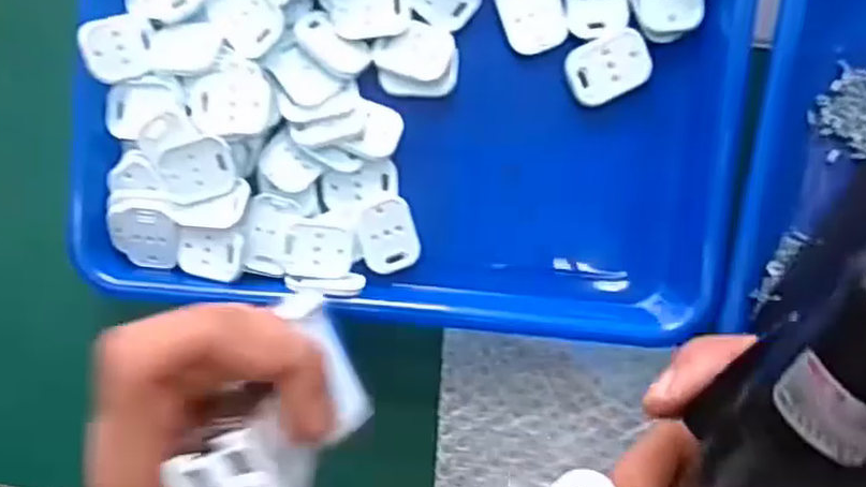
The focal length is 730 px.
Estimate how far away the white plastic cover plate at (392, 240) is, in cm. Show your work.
Endpoints: (377, 201), (397, 273)
Real size: about 4.0 cm
Size in pixels = sqrt((397 - 377)^2 + (273 - 201)^2) = 75 px
Distance = focal length * real size / size in pixels = 730 * 4.0 / 75 = 38.9 cm
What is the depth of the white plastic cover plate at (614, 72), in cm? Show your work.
Endpoints: (568, 85), (649, 49)
Real size: about 4.5 cm
Size in pixels = sqrt((649 - 568)^2 + (85 - 49)^2) = 89 px
Distance = focal length * real size / size in pixels = 730 * 4.5 / 89 = 36.9 cm
